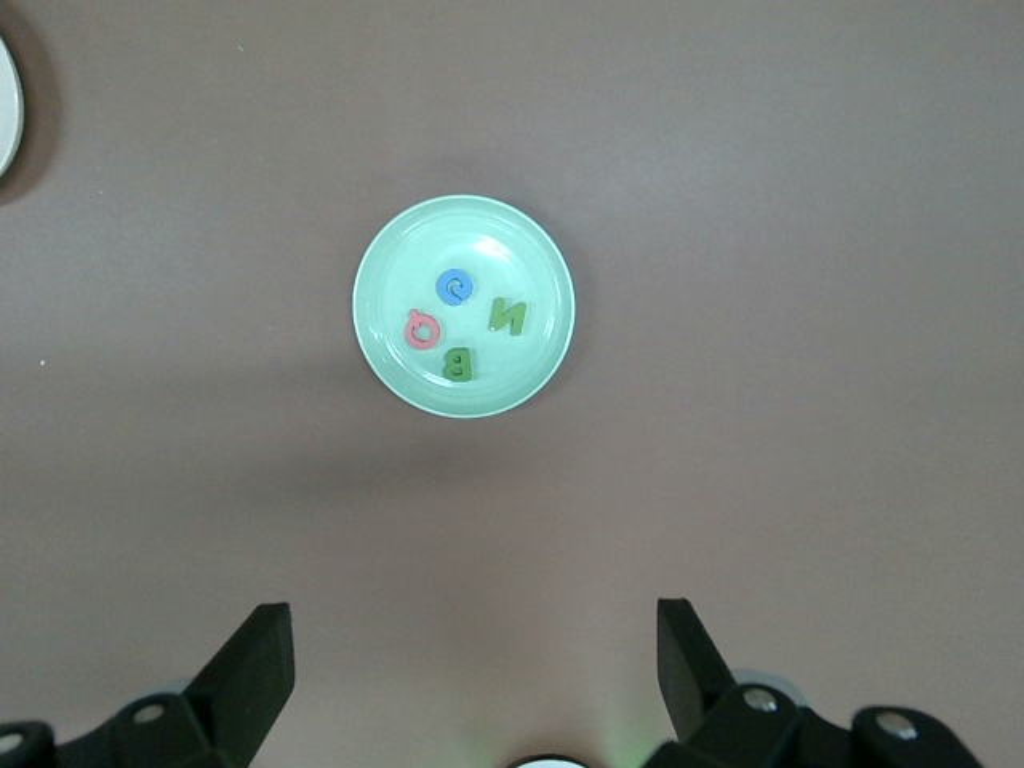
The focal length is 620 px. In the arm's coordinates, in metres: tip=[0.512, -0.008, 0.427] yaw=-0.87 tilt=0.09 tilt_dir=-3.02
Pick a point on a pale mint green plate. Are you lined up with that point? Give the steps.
Pale mint green plate: pixel (464, 303)
Going straight down, the gripper lands at: (522, 362)
Offset right in the picture ≈ -0.053 m
Offset up in the picture ≈ 0.055 m
Picture right, in the arm's axes = (cos(yaw), sin(yaw)) = (cos(-0.87), sin(-0.87)) = (0.645, -0.764)
Picture up, in the arm's axes = (-sin(yaw), cos(yaw)) = (0.764, 0.645)
Move = offset right · picture right + offset up · picture up = -0.053 · (0.645, -0.764) + 0.055 · (0.764, 0.645) = (0.008, 0.076) m
Goal = tip + move = (0.512, -0.008) + (0.008, 0.076) = (0.520, 0.068) m
Distance to move = √(0.008² + 0.076²) = 0.076 m
Lined up (within 0.02 m)? 0.076 ≥ 0.02, so no
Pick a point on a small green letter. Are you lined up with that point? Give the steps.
Small green letter: pixel (503, 316)
Going straight down, the gripper lands at: (522, 362)
Offset right in the picture ≈ -0.018 m
Offset up in the picture ≈ 0.042 m
Picture right, in the arm's axes = (cos(yaw), sin(yaw)) = (cos(-0.87), sin(-0.87)) = (0.645, -0.764)
Picture up, in the arm's axes = (-sin(yaw), cos(yaw)) = (0.764, 0.645)
Move = offset right · picture right + offset up · picture up = -0.018 · (0.645, -0.764) + 0.042 · (0.764, 0.645) = (0.020, 0.041) m
Goal = tip + move = (0.512, -0.008) + (0.020, 0.041) = (0.532, 0.033) m
Distance to move = √(0.020² + 0.041²) = 0.046 m
Lined up (within 0.02 m)? 0.046 ≥ 0.02, so no
